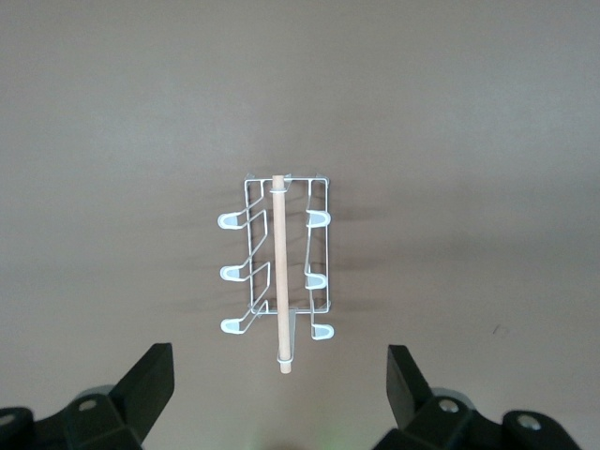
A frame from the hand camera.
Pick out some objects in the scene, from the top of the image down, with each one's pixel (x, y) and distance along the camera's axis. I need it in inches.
wooden dowel: [277, 183]; 16.2 in
white wire rack: [254, 217]; 23.1 in

